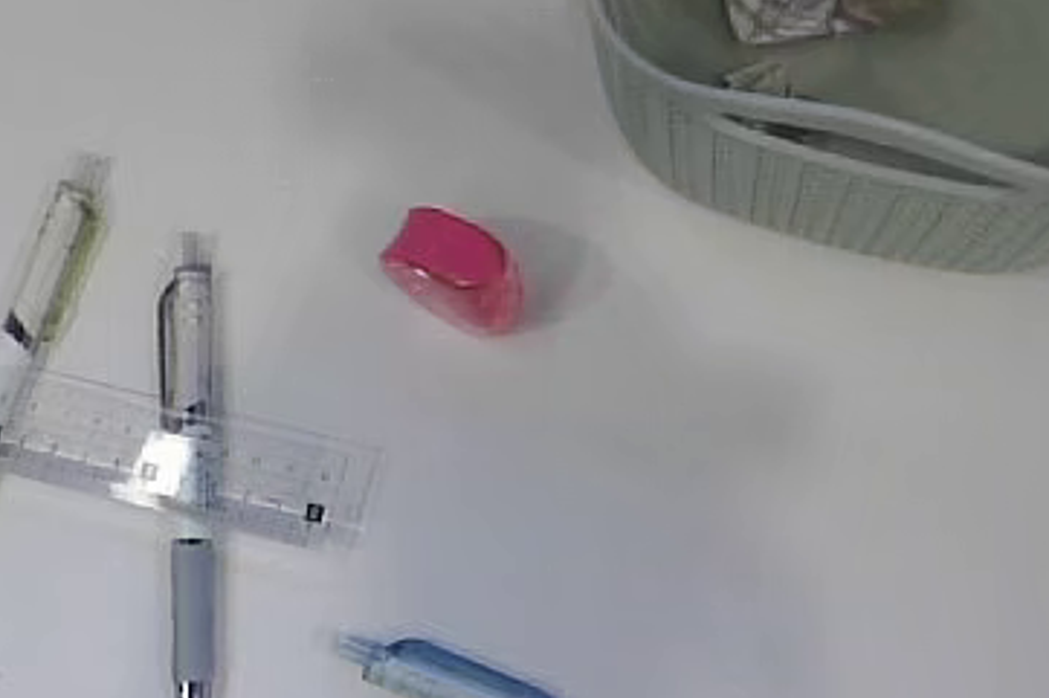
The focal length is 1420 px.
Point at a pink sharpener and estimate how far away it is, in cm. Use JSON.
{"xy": [444, 259], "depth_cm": 37.9}
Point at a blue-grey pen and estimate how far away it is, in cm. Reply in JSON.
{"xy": [418, 670], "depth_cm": 37.9}
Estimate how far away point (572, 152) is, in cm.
41.6
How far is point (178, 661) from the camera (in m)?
0.391
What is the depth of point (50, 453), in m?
0.420
